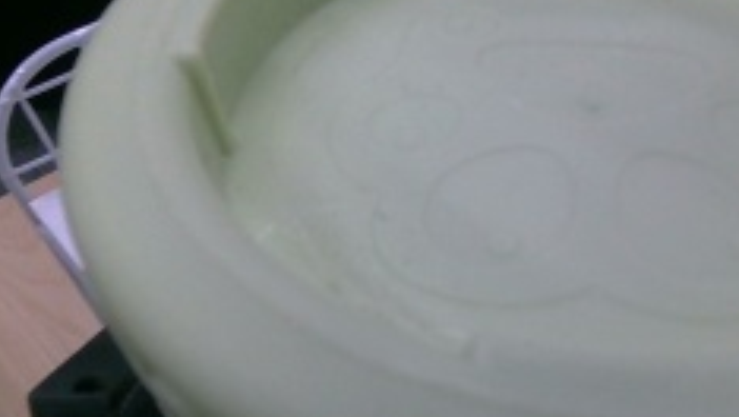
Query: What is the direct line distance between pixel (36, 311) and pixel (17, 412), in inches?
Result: 3.0 in.
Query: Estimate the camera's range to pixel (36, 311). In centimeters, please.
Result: 50.0 cm.
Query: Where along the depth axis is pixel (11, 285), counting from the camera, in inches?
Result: 20.4 in.
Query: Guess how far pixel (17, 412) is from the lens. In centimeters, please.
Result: 44.8 cm.
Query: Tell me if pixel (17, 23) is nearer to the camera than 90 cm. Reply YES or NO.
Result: NO.
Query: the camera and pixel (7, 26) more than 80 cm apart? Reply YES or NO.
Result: YES.
